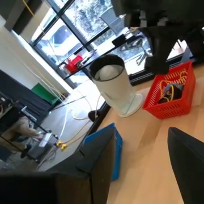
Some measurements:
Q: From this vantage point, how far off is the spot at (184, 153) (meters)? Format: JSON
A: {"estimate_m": 0.08}
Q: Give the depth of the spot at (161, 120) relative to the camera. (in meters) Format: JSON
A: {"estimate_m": 0.46}
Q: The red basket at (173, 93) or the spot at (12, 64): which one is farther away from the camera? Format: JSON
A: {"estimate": "spot at (12, 64)"}
